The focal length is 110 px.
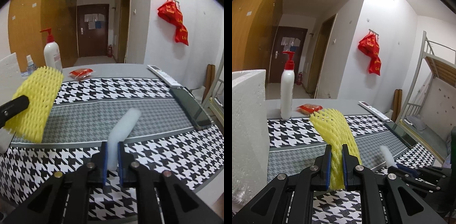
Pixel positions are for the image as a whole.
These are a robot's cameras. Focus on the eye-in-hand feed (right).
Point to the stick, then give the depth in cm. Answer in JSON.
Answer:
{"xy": [386, 155], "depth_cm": 20.7}

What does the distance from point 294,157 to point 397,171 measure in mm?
201

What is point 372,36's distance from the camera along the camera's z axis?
1.160 metres

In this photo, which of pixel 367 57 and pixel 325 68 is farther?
pixel 325 68

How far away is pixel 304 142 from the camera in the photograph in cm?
23.1

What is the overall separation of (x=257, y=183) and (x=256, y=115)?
90mm

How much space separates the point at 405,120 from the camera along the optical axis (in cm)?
138.1

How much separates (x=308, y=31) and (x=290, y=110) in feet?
12.506

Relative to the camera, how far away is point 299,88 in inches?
117.92

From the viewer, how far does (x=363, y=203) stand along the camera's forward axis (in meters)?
0.046

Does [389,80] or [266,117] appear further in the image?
[389,80]

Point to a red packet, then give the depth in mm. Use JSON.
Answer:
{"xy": [310, 108], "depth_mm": 346}

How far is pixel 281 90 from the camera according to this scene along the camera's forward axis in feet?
0.811

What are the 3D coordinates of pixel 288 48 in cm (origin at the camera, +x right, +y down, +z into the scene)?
(-179.1, -216.4, 269.0)

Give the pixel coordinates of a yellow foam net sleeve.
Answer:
[334,130]

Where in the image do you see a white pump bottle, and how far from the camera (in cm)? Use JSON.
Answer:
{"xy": [287, 96], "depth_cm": 25.8}

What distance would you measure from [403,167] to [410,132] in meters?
1.318

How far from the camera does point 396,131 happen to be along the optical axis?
395mm

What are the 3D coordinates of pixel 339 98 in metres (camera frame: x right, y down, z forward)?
(-0.058, -0.186, 1.489)

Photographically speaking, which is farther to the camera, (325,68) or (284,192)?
(325,68)

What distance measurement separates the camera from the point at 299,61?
3155mm
